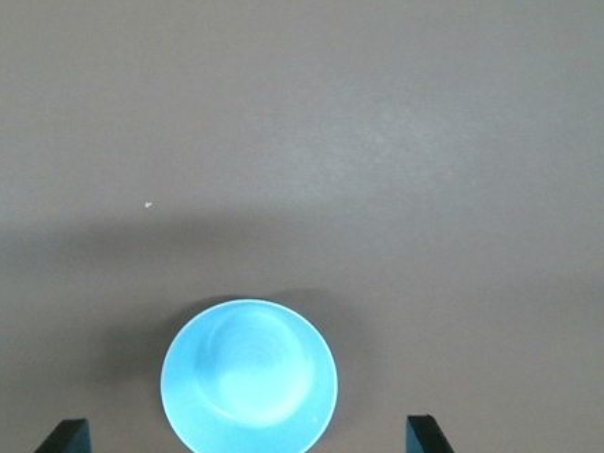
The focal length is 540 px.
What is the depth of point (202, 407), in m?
0.393
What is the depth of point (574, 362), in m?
0.404
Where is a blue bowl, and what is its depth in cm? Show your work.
Location: (248, 383)
Endpoints: (161, 385), (337, 385)
Apparent size = 337 - 161 = 176 px
Actual size: about 12.1 cm
Depth = focal length * actual size / apparent size = 540 * 12.1 / 176 = 37.1 cm
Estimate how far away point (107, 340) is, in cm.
39.8
